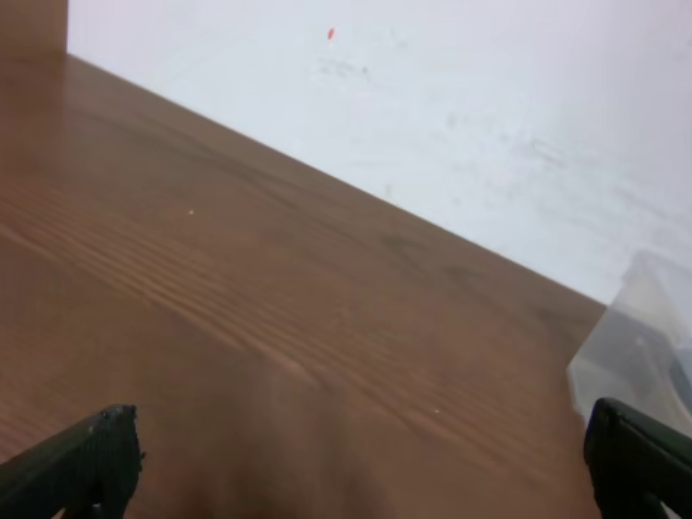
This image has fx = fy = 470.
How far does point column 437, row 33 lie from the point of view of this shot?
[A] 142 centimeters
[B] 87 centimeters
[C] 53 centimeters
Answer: [C] 53 centimeters
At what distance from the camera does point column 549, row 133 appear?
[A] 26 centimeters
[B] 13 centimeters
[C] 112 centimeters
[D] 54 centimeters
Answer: [D] 54 centimeters
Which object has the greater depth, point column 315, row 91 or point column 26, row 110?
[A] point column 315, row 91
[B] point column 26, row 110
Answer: [A] point column 315, row 91
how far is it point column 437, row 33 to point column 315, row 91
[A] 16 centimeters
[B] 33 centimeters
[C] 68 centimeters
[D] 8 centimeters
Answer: [A] 16 centimeters
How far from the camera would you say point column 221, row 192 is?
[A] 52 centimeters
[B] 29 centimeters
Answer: [A] 52 centimeters
